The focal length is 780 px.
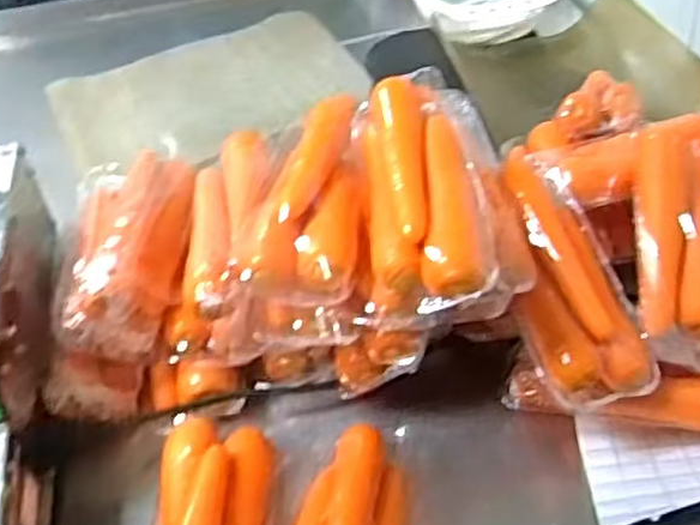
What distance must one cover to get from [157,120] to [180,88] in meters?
0.066

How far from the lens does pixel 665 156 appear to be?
2.230 ft

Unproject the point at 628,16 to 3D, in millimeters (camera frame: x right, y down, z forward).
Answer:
(379, -335, 993)

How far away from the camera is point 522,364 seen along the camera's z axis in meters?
0.685

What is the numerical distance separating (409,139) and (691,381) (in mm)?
305

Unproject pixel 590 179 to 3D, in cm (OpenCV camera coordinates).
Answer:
(23.2, -8.1, 72.8)

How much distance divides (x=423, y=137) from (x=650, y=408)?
11.57 inches

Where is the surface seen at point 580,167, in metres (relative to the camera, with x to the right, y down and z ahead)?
(0.227, -0.095, 0.742)

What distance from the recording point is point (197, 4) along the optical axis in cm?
129.5

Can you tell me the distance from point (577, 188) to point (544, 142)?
0.357ft

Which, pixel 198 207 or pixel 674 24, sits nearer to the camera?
pixel 198 207

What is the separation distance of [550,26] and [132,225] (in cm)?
82.0

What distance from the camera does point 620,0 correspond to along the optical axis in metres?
1.002

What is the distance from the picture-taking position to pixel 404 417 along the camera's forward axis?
2.416ft

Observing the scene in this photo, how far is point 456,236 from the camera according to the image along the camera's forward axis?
57.2 cm

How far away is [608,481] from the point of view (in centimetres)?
64.3

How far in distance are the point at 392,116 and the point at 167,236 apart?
25.3cm

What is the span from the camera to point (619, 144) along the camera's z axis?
2.355 ft

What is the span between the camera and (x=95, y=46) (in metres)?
1.295
